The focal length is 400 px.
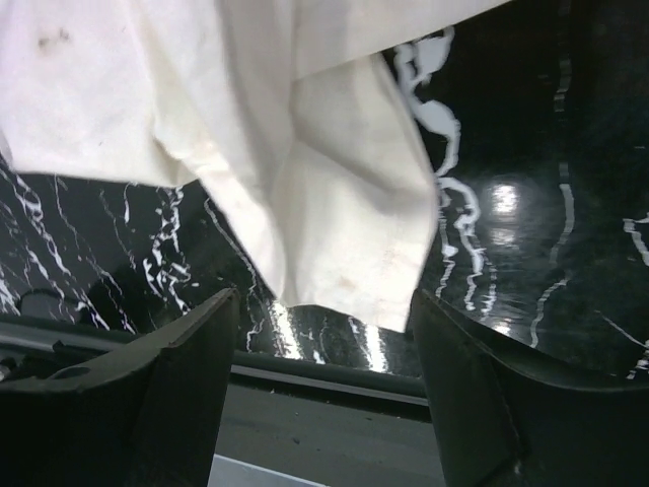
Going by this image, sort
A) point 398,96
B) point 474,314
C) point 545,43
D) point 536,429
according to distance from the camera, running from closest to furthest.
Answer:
point 536,429, point 545,43, point 398,96, point 474,314

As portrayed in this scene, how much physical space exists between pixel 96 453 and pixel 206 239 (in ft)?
0.723

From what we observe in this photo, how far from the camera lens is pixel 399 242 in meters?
0.217

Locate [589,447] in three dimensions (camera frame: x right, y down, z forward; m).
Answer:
(0.036, 0.028, 0.055)

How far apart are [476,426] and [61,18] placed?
230 mm

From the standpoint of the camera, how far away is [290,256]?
242 millimetres

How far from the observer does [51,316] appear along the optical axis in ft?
1.348

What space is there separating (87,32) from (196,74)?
8.0 centimetres

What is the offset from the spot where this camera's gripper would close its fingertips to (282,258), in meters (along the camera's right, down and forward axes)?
(-0.025, -0.013, 0.085)

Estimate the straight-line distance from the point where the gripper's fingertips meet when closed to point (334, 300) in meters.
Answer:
0.106

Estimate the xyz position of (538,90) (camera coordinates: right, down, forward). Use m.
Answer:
(0.086, -0.064, 0.161)

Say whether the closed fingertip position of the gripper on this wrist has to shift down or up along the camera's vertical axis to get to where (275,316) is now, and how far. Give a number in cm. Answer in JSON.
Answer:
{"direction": "down", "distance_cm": 3.0}

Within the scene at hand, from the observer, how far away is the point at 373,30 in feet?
0.559

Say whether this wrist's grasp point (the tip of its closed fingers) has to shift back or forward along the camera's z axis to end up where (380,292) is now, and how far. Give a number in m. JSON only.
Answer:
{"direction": "forward", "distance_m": 0.089}

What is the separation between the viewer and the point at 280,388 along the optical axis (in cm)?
33.1

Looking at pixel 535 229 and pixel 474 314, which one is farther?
pixel 474 314

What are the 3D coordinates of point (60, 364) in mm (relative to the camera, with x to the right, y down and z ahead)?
(-302, 131, 442)

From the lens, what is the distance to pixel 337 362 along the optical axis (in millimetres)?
289

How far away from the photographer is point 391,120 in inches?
7.39

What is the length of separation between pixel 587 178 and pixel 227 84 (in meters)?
0.155

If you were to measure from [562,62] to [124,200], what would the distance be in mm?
272

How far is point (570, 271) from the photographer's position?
195 millimetres

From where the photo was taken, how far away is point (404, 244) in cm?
21.6

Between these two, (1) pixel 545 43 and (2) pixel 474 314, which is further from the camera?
(2) pixel 474 314

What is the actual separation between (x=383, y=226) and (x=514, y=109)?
8.4 cm

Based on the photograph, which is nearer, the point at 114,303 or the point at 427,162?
the point at 427,162

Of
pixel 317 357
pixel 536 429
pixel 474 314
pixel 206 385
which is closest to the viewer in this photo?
pixel 536 429
